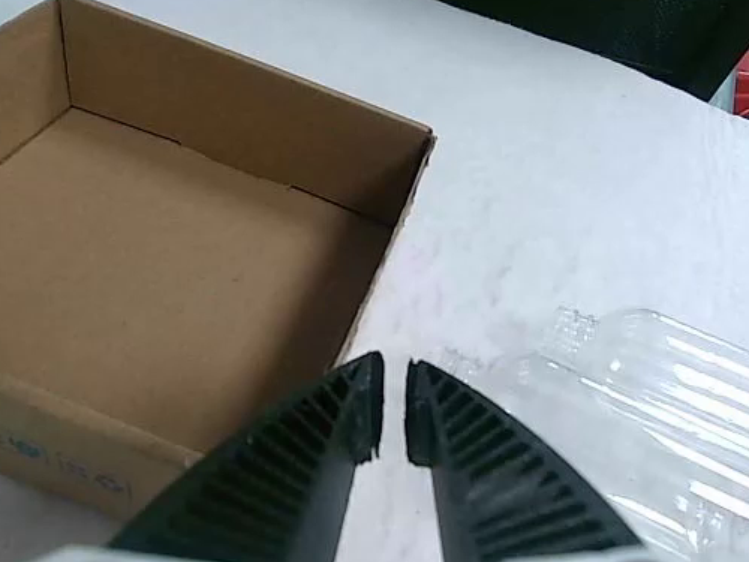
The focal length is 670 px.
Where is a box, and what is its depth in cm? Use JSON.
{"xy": [244, 71], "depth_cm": 27.2}
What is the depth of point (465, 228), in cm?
32.2
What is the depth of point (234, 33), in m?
0.387
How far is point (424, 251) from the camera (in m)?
0.305
